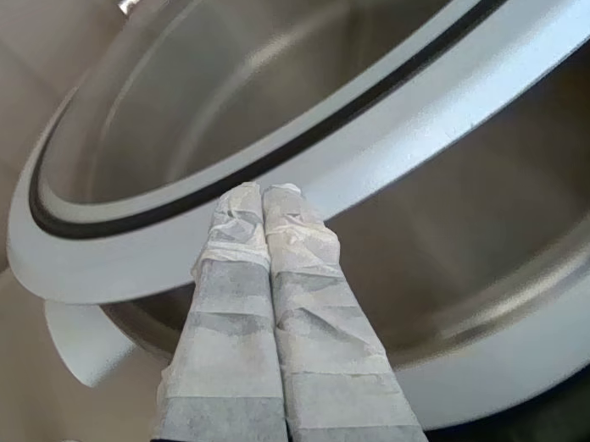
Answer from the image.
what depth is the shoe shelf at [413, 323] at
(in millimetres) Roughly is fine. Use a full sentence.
I can't answer that: there isn't a shoe shelf in the photo.
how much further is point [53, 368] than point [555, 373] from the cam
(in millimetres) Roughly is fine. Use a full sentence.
The front-to-back separation from point [555, 373] back to point [53, 368] is 169 millimeters.
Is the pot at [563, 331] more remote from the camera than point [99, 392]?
No.
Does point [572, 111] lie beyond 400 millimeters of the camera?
No.
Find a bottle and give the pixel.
I don't see a bottle.
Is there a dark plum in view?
No.
